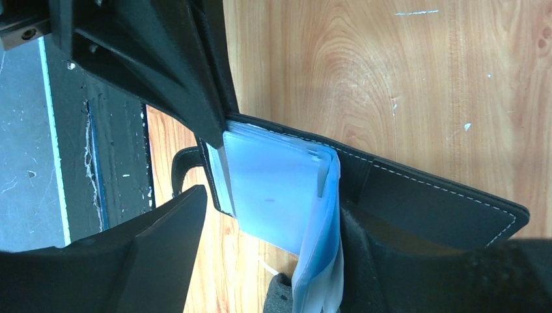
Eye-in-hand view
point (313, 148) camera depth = 122 millimeters
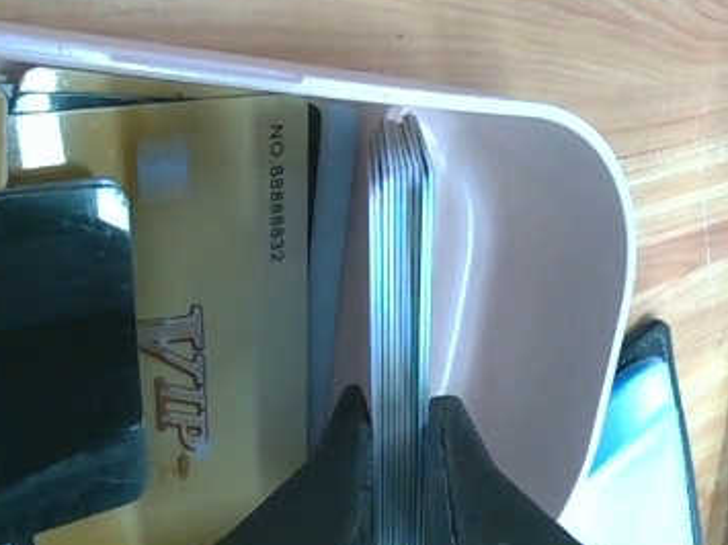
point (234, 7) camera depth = 154 millimeters
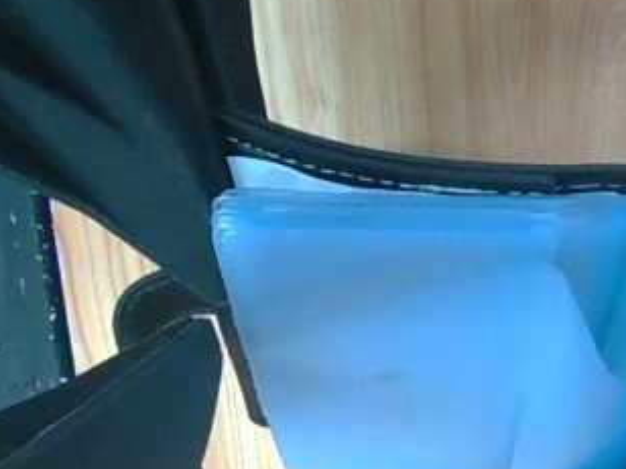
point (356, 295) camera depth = 133 millimeters
